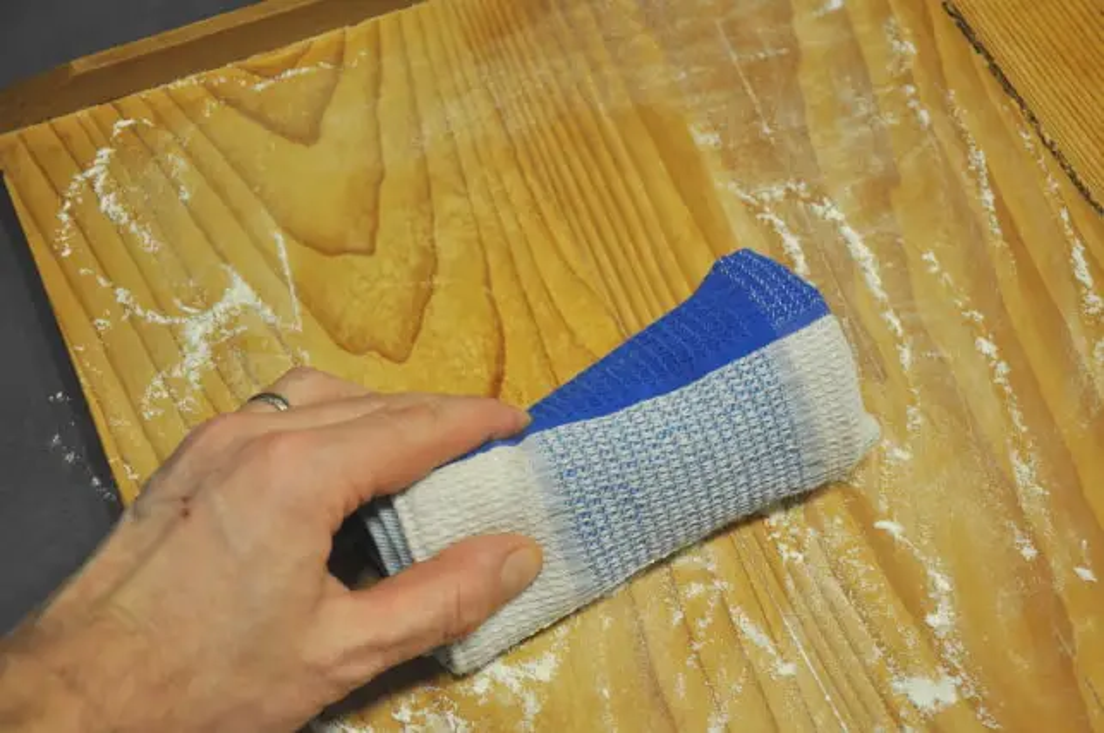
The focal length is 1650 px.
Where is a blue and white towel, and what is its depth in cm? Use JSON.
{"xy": [649, 450], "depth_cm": 59.1}
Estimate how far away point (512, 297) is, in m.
0.67
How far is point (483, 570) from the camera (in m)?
0.56
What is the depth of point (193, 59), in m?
0.72
